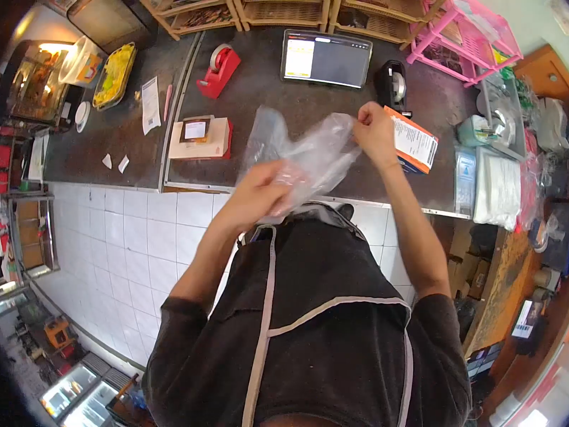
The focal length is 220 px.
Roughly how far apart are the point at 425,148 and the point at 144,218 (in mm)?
1836

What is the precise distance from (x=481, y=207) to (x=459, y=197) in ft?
0.379

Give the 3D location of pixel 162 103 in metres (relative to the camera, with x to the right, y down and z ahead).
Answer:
(-0.436, -0.379, 0.606)

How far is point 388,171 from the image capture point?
0.313m

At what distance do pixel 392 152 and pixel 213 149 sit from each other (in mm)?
450

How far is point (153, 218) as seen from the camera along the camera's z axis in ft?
4.929

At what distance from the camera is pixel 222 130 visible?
1.765ft

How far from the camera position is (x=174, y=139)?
56.4cm

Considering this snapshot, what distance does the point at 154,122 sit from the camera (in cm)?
60.6

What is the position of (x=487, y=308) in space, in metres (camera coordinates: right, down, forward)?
(0.940, 0.464, 0.613)

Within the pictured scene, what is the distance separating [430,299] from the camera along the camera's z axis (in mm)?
258

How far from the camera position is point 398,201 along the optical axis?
313 millimetres

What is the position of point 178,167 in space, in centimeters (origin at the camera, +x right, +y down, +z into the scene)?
(-34.0, -14.4, 62.8)

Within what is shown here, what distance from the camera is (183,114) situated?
610mm

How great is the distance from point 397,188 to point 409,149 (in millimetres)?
216

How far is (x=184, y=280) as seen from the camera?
0.316 m
